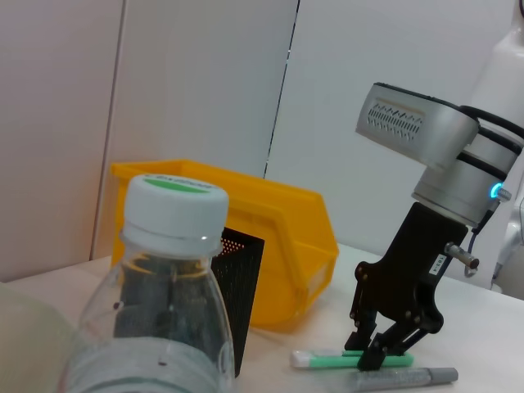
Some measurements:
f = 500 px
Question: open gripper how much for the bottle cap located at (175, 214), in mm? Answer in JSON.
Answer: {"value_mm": 30}

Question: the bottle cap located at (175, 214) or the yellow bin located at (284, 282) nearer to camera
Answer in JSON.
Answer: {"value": "bottle cap"}

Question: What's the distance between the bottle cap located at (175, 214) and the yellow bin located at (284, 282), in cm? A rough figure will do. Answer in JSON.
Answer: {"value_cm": 31}

